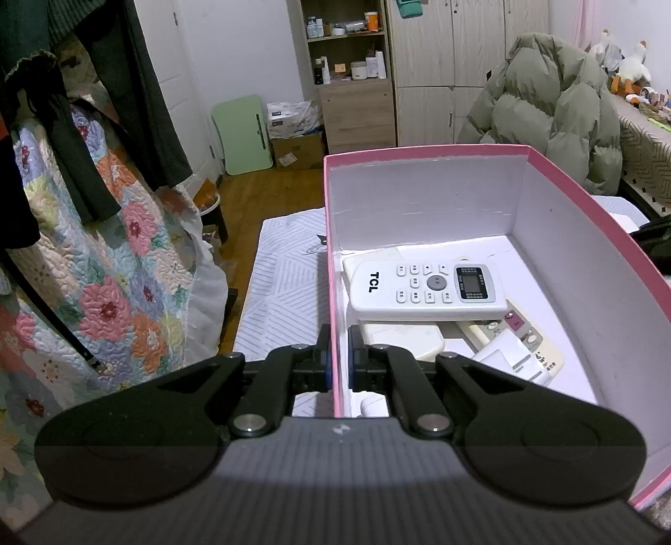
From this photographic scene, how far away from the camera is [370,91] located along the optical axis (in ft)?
5.469

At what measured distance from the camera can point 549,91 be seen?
0.667 metres

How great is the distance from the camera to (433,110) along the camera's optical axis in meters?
1.721

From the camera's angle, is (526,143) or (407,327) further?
(526,143)

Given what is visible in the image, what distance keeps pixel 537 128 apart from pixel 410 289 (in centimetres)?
86.7

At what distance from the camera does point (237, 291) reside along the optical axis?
3.948ft

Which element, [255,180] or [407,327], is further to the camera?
[255,180]

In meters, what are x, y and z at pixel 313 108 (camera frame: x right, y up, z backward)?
(-0.157, 0.973, -1.848)

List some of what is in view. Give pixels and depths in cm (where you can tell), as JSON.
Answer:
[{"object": "pink box", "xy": [336, 260]}, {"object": "green puffer jacket", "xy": [554, 109], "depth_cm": 68.1}, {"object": "floral quilt", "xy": [105, 273], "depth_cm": 55.0}, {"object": "white TCL remote", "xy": [428, 289], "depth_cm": 22.4}]

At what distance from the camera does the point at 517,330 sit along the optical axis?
0.203 metres

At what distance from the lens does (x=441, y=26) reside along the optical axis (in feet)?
4.458

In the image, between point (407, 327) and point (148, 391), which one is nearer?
point (148, 391)

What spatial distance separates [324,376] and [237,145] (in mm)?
2326

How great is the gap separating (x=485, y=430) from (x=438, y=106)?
201.2cm

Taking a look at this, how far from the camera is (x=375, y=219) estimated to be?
29.4 cm

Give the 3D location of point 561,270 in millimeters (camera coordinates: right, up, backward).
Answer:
(192, -9, -220)

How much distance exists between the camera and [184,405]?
61mm

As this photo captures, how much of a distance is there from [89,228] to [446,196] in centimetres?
77.7
